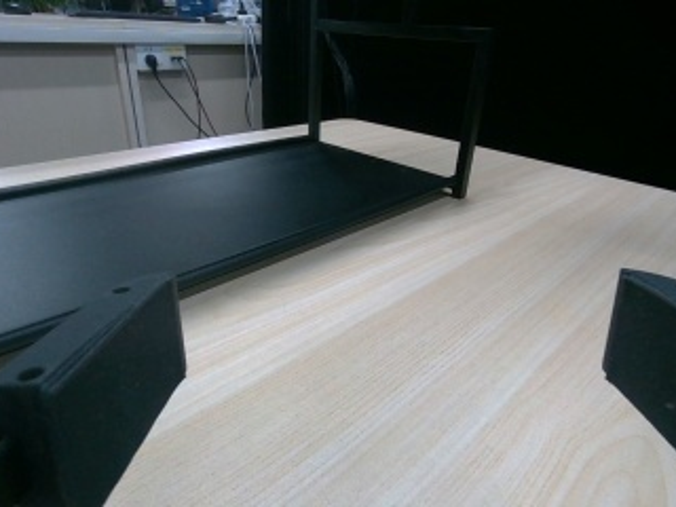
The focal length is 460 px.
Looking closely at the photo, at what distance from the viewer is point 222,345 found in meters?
0.22

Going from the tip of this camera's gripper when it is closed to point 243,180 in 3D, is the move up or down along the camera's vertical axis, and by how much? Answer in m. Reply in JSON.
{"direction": "up", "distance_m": 0.073}

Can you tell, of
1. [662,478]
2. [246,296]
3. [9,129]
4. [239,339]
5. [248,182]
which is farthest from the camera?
[9,129]

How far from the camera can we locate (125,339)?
74 millimetres

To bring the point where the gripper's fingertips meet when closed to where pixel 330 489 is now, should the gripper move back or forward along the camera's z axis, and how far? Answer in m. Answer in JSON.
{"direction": "forward", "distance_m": 0.041}

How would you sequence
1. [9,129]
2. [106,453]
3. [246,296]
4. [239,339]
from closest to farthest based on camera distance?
[106,453] → [239,339] → [246,296] → [9,129]

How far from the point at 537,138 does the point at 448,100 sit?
0.27 metres

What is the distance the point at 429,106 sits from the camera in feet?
4.21

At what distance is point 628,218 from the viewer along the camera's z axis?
0.40 meters

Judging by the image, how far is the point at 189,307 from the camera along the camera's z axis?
0.808 ft

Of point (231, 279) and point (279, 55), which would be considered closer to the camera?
point (231, 279)

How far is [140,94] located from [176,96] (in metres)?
0.12

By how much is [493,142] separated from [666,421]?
119.3 cm

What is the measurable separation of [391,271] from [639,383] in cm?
20.8

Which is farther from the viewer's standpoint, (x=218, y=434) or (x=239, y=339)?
(x=239, y=339)

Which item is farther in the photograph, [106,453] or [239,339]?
[239,339]

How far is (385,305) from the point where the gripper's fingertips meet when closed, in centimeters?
14.6

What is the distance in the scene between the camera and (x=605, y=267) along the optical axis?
31.1cm

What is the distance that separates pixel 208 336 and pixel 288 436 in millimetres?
73

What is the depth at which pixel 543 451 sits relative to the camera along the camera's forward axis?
6.65 inches

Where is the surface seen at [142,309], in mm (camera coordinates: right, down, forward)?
(-34, 10, 80)

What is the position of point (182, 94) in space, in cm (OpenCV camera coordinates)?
(-55.4, -57.1, 165.3)

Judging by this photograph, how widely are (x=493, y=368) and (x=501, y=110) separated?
107.1cm

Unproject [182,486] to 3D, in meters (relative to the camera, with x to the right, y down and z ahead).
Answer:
(-0.051, 0.077, 0.152)

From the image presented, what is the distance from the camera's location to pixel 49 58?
136.6 centimetres

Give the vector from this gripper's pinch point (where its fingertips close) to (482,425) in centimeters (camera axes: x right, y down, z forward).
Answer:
(4.3, 6.2, 6.7)

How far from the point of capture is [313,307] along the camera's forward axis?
25.1cm
